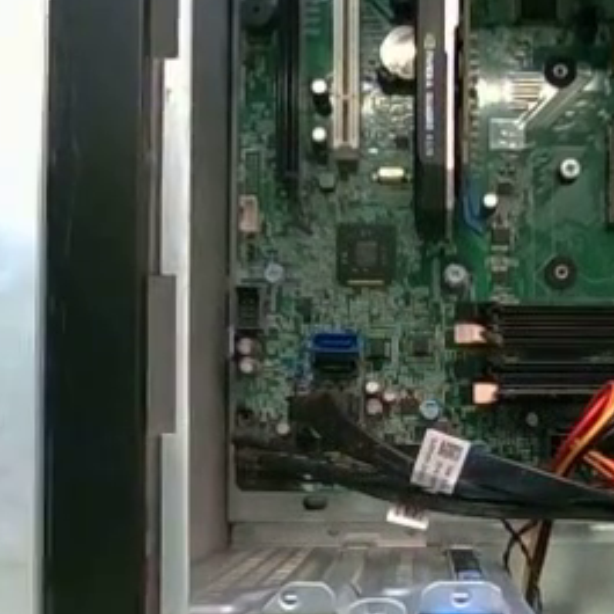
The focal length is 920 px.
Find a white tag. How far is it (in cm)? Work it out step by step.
Pixel: (443, 452)
Opposite edges: (431, 489), (449, 436)
Span in the image = √((449 - 431)² + (489 - 436)²) = 56 px
Actual span ≈ 1.6 cm
Distance = focal length × actual span / span in the image = 920 × 1.6 / 56 = 26.3 cm
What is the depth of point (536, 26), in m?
0.34
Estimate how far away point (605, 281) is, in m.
0.34
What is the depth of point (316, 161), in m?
0.34
